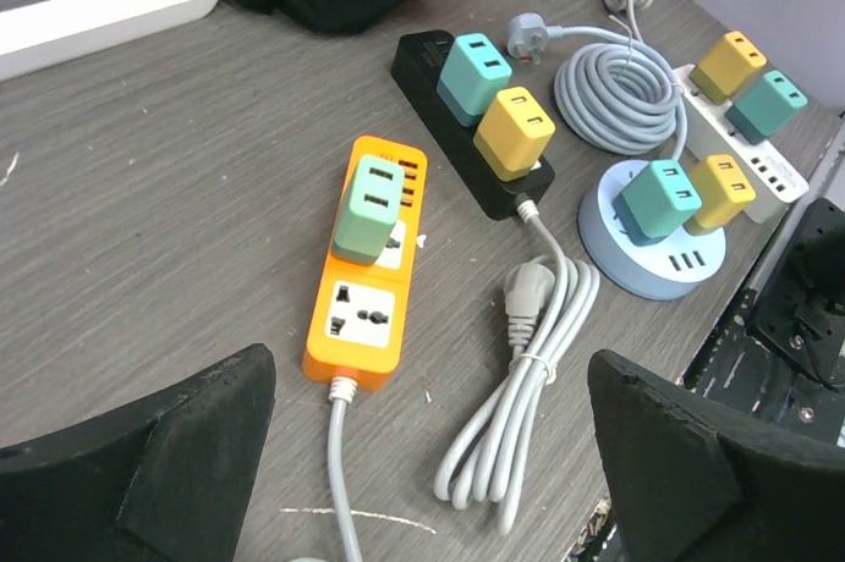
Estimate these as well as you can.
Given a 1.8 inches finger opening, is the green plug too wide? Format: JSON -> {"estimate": false}
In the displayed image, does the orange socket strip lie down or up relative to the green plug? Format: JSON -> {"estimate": "down"}
